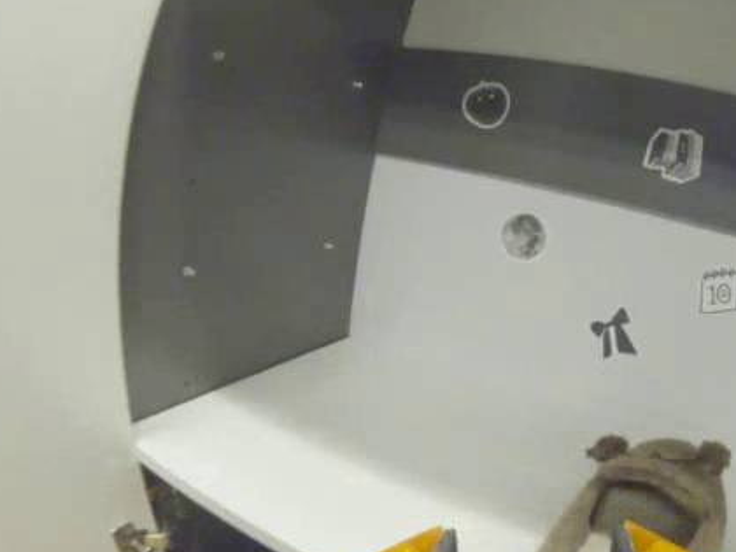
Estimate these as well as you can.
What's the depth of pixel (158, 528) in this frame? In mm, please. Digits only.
371
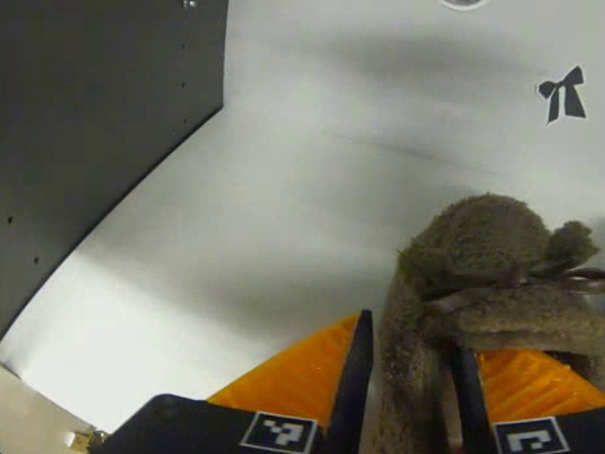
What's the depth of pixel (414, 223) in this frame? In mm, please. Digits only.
263
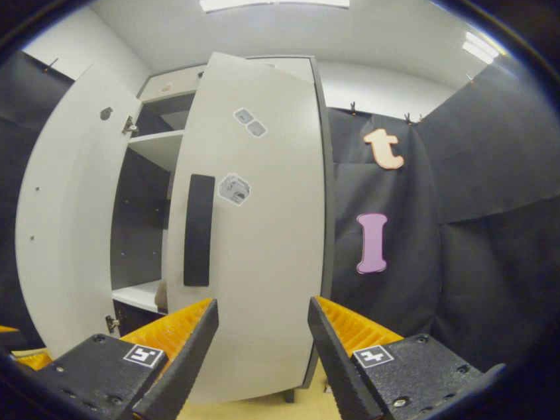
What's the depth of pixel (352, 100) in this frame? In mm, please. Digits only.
1086
